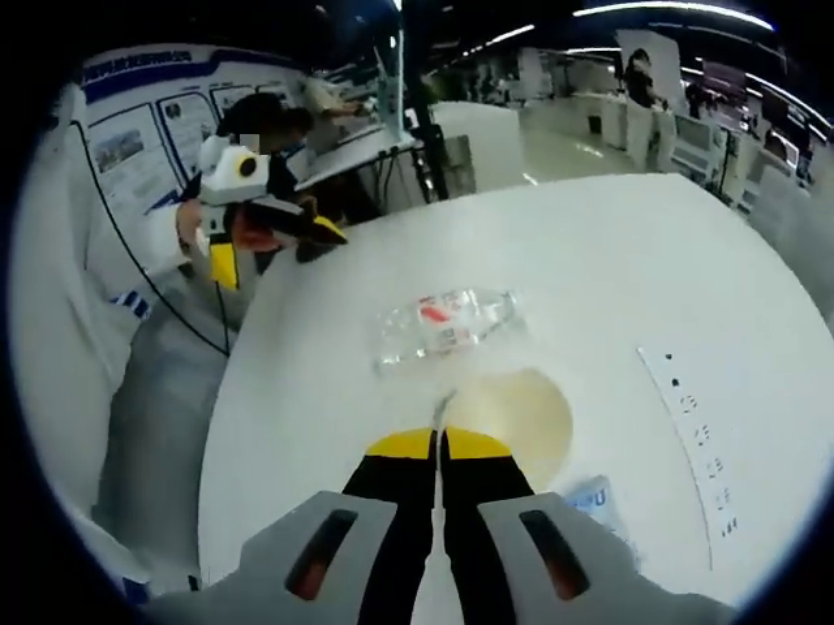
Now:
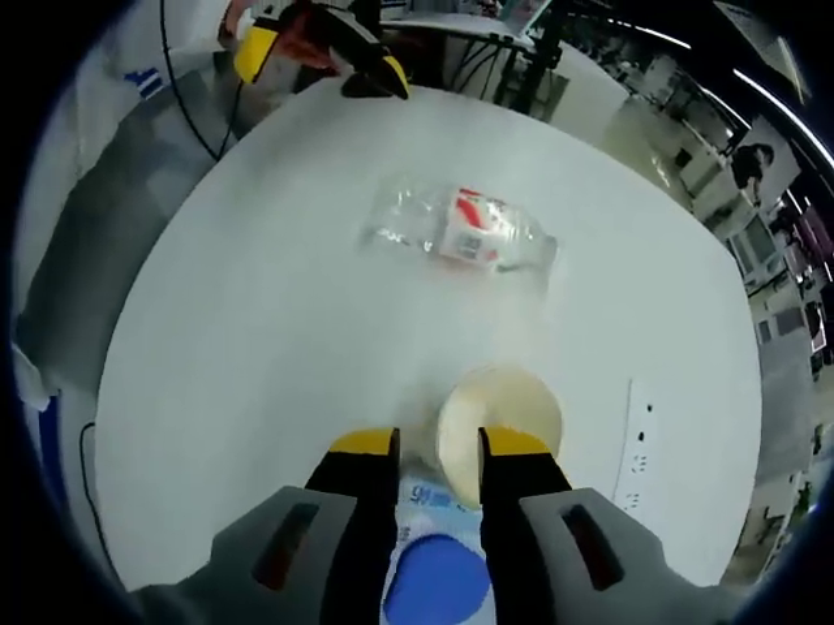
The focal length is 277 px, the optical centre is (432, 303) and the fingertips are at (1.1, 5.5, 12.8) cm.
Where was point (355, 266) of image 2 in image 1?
[375, 393]
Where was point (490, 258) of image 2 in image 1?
[467, 335]
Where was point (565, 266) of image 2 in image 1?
[534, 301]
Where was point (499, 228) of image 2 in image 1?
[462, 311]
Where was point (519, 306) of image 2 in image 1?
[510, 354]
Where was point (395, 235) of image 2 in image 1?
[394, 357]
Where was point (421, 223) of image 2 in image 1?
[408, 339]
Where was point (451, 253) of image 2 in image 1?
[439, 348]
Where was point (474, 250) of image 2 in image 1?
[453, 337]
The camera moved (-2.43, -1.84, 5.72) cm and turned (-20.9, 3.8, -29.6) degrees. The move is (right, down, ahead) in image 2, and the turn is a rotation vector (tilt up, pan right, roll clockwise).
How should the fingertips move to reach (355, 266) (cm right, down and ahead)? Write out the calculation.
In image 1: (375, 393)
Lens distortion: too large to triangulate
Depth ≈ 23.3 cm
Right of the camera ≈ -6.7 cm
Down from the camera ≈ -3.3 cm
Offset = (right, down, depth) − fingertips = (-6.7, -3.3, 23.3) − (1.1, 5.5, 12.8) = (-7.8, -8.8, 10.5) cm
Between the fingers? no
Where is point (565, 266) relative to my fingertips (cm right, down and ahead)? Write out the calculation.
In image 1: (534, 301)
Lens distortion: too large to triangulate
Depth ≈ 26.9 cm
Right of the camera ≈ 14.1 cm
Down from the camera ≈ -4.0 cm
Offset = (right, down, depth) − fingertips = (14.1, -4.0, 26.9) − (1.1, 5.5, 12.8) = (13.0, -9.5, 14.1) cm
Between the fingers? no
